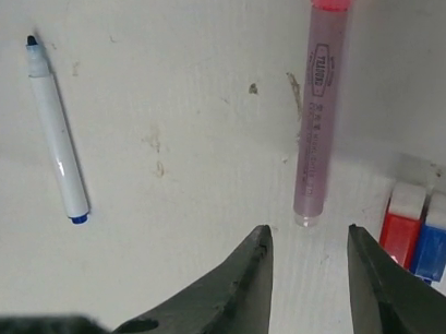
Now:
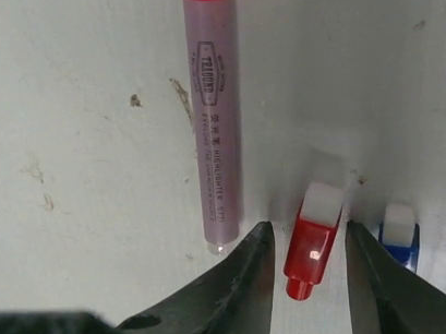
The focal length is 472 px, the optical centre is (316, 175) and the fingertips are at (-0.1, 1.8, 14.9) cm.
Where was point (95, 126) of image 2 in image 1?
[214, 107]
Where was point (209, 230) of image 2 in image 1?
[299, 204]
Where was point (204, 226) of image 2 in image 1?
[294, 200]
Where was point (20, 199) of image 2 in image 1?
[136, 164]
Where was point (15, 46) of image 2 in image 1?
[160, 36]
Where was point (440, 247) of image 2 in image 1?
out of view
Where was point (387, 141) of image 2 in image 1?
out of view
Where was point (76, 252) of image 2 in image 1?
[175, 215]
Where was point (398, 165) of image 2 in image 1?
out of view
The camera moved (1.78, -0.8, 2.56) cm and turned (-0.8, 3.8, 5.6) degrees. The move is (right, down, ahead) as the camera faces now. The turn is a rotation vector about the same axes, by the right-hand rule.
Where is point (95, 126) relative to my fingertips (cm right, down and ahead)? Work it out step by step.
In image 1: (214, 107)
Lens distortion: small
Without the rotation = (214, 107) rotated by (0.8, -3.8, -5.6) degrees = (174, 111)
Shift in x = 174 - 95 = 79 px
Pixels from centre = 174 - 316 = -142 px
Depth = (focal length · move right - pixels from centre · move ahead) / shift = (472 · 1.78 - (-142) · 2.56) / 79 = (840.16 - (-363.52)) / 79 = 1203.68 / 79 = 15.2 cm
Right of the camera = (x - centre x) · depth / focal length = (95 - 316) · 15.2 / 472 = -7.1 cm
Down from the camera = (y - centre y) · depth / focal length = (126 - 175) · 15.2 / 472 = -1.6 cm
From the fingertips = (right, down, depth) - fingertips = (-7.1, -1.6, 15.2) - (-0.1, 1.8, 14.9) = (-7.0, -3.4, 0.3) cm
Is that point where the fingertips would close? no
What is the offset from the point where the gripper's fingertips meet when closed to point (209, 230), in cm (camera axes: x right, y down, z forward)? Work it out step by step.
In image 1: (299, 204)
Lens distortion: small
Without the rotation = (299, 204) rotated by (0.8, -3.8, -5.6) degrees = (270, 201)
Shift in x = 270 - 209 = 61 px
Pixels from centre = 270 - 316 = -46 px
Depth = (focal length · move right - pixels from centre · move ahead) / shift = (472 · 1.78 - (-46) · 2.56) / 61 = (840.16 - (-117.76)) / 61 = 957.92 / 61 = 15.7 cm
Right of the camera = (x - centre x) · depth / focal length = (209 - 316) · 15.7 / 472 = -3.6 cm
Down from the camera = (y - centre y) · depth / focal length = (230 - 175) · 15.7 / 472 = 1.8 cm
From the fingertips = (right, down, depth) - fingertips = (-3.6, 1.8, 15.7) - (-0.1, 1.8, 14.9) = (-3.5, 0.0, 0.8) cm
Is that point where the fingertips would close? maybe
